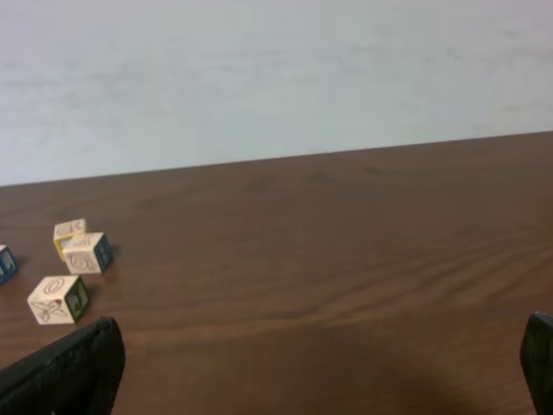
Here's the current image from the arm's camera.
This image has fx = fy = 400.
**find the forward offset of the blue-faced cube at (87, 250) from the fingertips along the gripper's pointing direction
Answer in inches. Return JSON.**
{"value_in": 10.1}

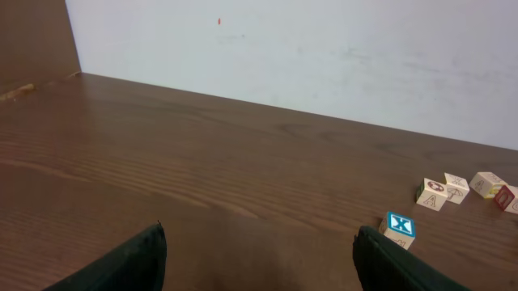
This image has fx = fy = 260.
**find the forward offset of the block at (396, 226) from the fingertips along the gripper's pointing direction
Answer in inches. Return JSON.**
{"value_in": 6.0}

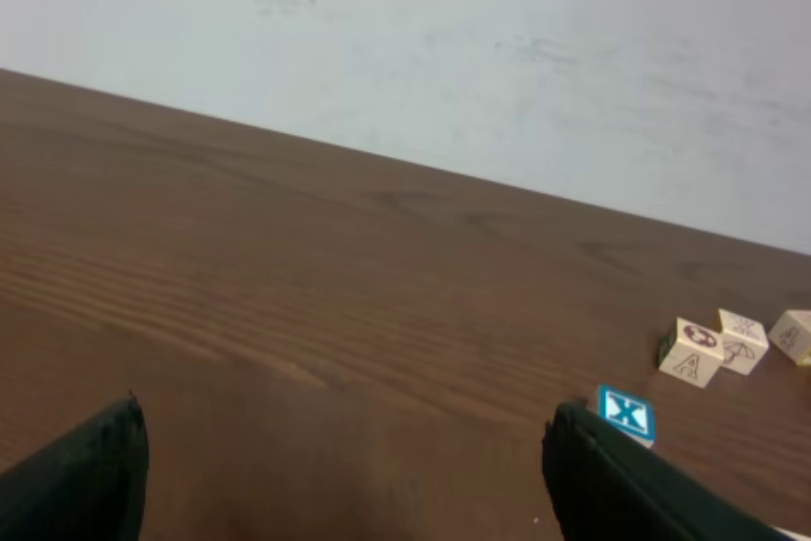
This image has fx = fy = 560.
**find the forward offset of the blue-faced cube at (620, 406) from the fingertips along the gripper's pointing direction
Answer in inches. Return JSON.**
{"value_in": 6.4}

